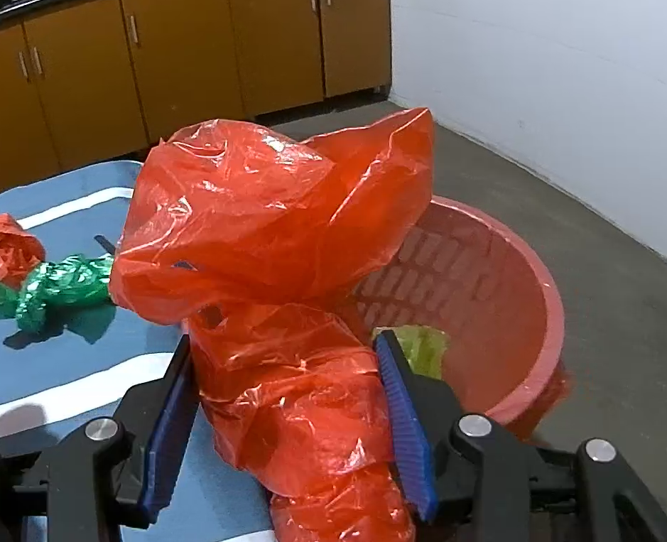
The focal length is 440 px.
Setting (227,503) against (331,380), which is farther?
(227,503)

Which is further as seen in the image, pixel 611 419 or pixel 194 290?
pixel 611 419

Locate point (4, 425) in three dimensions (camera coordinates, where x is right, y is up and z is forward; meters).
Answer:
(-0.205, -0.105, 0.208)

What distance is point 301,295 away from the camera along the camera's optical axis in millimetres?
104

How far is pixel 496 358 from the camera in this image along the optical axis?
14.01 inches

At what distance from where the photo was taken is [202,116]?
162.7 cm

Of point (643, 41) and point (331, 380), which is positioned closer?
point (331, 380)

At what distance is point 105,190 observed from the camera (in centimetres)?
43.4

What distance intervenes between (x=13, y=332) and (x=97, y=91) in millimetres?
1430

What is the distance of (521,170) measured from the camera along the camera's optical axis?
1.471m

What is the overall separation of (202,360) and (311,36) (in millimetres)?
1832

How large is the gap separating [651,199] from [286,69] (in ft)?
4.783

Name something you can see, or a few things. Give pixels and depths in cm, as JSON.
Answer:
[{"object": "green bag", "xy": [57, 291], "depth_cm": 26.7}, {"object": "red basket", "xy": [497, 270], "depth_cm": 36.3}, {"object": "orange-red plastic bag", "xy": [284, 270], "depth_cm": 9.8}]

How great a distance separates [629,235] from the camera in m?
1.152

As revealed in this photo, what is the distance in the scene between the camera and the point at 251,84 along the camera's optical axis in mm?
1647

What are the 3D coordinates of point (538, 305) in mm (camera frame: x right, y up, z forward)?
(152, -27, 299)

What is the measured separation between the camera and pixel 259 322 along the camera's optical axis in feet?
0.331

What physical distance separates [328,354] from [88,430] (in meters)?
0.058
